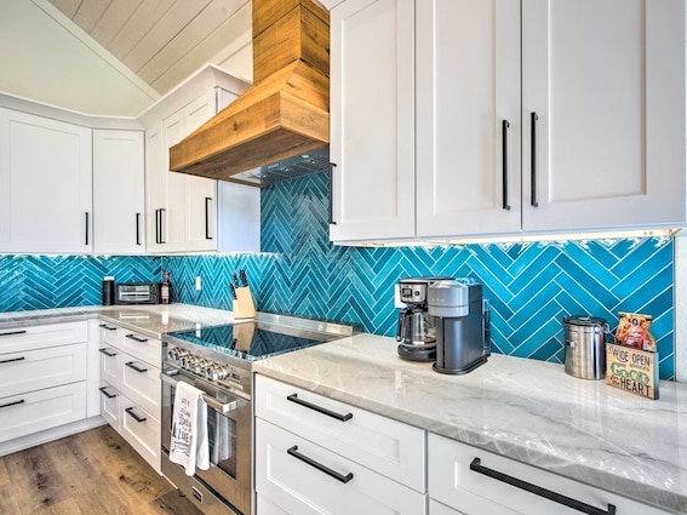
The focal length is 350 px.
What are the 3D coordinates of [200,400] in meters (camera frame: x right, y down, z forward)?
(-0.63, 0.64, 1.61)

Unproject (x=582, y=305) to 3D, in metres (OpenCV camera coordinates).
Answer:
(0.84, 0.17, 1.21)

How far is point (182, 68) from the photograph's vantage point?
303 cm

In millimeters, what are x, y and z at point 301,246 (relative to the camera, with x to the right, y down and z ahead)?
(-259, -68, 2215)

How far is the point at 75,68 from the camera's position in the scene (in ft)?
10.4

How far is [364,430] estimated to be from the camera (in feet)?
3.32

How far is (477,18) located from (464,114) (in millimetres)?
299

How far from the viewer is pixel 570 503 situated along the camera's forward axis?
26.0 inches

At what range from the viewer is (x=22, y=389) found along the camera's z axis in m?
2.46

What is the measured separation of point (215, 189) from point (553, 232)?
195 cm

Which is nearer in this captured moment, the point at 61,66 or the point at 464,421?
the point at 464,421

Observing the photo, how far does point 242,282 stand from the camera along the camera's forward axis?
2.43 metres

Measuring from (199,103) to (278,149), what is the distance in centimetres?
98

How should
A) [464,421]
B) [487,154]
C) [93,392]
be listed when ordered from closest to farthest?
[464,421]
[487,154]
[93,392]

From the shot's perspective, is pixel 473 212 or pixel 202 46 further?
pixel 202 46

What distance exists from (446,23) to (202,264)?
2.58m

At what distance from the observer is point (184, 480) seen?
5.92ft

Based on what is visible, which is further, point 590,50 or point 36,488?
point 36,488

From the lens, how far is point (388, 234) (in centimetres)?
137

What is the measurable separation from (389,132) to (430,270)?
0.64m

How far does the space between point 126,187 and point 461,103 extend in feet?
9.36

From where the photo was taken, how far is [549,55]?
98cm

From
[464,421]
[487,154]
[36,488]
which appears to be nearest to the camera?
[464,421]
